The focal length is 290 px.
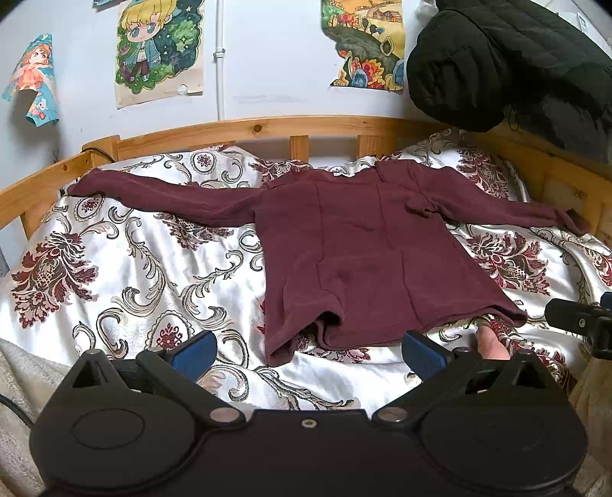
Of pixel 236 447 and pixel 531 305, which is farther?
pixel 531 305

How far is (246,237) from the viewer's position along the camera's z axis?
1.620ft

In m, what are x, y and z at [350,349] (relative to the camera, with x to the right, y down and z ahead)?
(0.045, 0.092, 0.298)

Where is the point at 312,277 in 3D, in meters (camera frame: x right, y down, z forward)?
(0.004, 0.018, 0.389)

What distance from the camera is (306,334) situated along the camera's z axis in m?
0.303

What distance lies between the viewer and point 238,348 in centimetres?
29.5

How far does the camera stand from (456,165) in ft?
1.935

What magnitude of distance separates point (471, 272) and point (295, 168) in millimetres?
479

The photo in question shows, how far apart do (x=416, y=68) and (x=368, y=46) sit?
262 mm

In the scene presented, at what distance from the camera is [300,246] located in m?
0.457

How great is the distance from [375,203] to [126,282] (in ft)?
1.500

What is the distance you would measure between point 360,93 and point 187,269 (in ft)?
2.217

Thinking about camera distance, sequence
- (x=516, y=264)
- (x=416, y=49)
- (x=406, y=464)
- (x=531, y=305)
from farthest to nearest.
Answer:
(x=416, y=49), (x=516, y=264), (x=531, y=305), (x=406, y=464)

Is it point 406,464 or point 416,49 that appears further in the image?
point 416,49

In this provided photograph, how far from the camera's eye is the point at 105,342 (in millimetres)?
228

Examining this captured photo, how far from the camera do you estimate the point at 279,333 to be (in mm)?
274

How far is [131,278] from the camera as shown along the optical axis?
1.083 ft

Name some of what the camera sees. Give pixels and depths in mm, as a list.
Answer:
- wooden bed rail [249, 132]: 652 mm
- patterned bedspread [153, 260]: 359 mm
- wall [170, 113]: 627 mm
